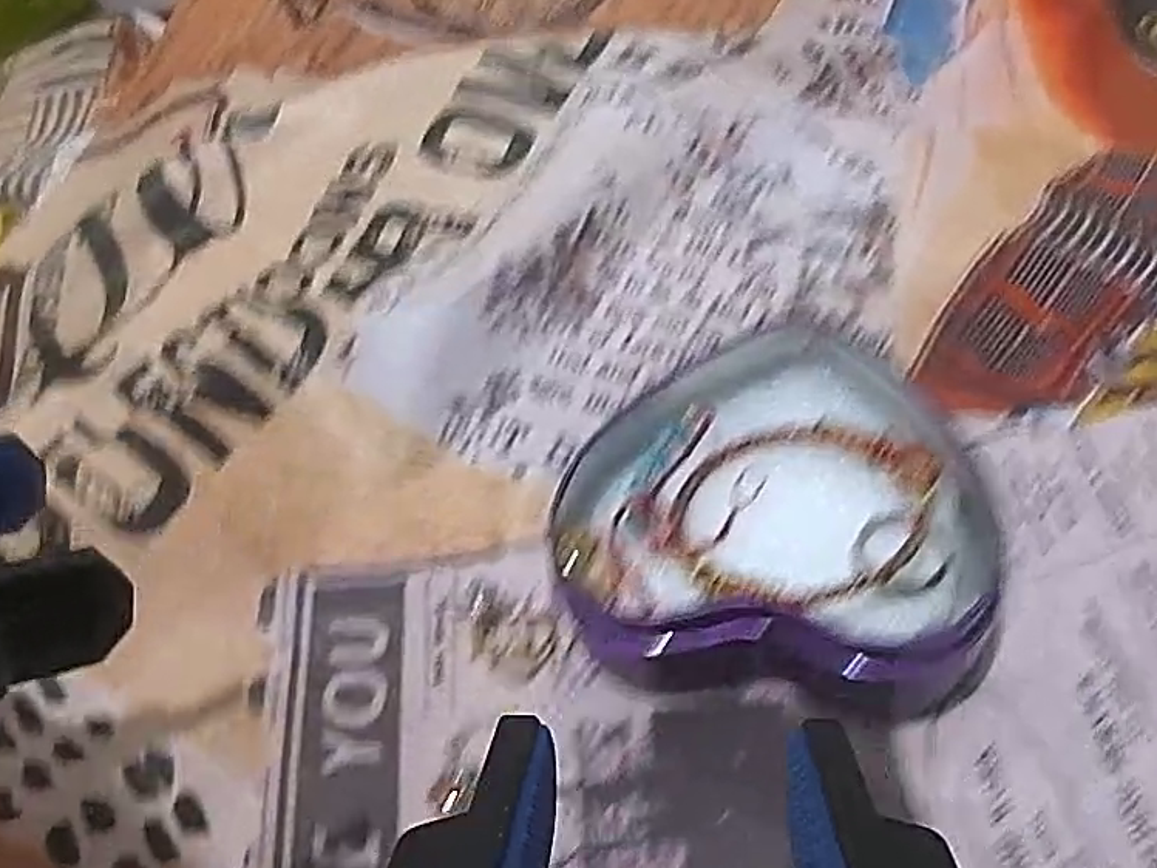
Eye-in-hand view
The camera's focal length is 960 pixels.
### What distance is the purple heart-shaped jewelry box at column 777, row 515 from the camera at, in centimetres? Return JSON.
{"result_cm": 22.0}

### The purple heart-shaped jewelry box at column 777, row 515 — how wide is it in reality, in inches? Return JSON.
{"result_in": 3.9}

